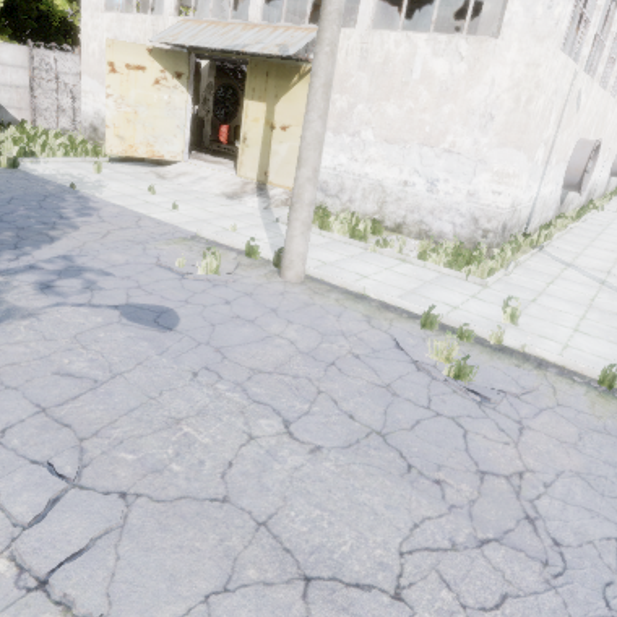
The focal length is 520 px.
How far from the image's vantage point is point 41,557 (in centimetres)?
369

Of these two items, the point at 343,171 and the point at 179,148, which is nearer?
the point at 343,171

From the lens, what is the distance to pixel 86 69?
21720 mm

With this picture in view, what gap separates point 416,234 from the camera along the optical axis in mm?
15291

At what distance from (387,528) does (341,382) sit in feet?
7.99

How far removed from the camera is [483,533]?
15.4ft

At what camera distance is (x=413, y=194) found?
15.1 meters

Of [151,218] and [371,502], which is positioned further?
[151,218]

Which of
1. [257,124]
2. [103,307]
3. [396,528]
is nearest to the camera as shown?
[396,528]

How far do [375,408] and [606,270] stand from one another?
38.7ft

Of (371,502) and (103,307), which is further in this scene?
(103,307)

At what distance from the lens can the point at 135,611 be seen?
3488mm

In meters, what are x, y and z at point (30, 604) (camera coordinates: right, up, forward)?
(-1.84, -1.95, 3.40)

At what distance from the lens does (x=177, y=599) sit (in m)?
3.62

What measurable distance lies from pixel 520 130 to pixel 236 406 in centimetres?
1101

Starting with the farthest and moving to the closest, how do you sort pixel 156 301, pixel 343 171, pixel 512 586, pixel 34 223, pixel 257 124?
1. pixel 257 124
2. pixel 343 171
3. pixel 34 223
4. pixel 156 301
5. pixel 512 586

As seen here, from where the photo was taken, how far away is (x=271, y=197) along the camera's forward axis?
55.1ft

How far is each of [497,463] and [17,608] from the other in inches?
181

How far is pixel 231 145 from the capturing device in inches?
1109

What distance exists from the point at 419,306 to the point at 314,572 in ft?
20.4

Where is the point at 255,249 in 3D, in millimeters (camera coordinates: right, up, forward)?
(-1147, 1274, 11047)

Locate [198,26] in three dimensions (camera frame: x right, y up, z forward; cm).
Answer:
(-373, 952, 1725)

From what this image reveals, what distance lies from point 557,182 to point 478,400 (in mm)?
15356
